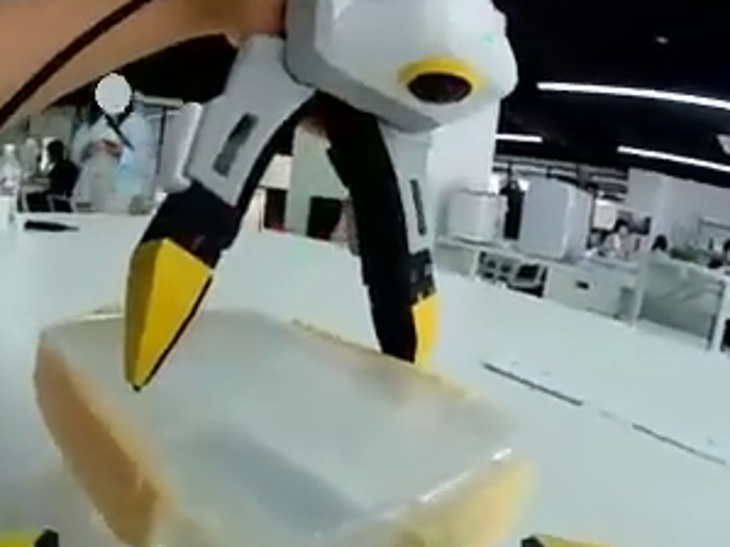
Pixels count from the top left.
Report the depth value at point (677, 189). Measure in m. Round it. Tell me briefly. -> About 5.5 m.
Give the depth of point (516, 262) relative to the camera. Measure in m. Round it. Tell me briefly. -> I'd estimate 2.9 m.
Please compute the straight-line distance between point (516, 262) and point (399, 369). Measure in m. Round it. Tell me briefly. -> Just about 2.8 m.
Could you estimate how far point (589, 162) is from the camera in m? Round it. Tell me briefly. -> 5.9 m.
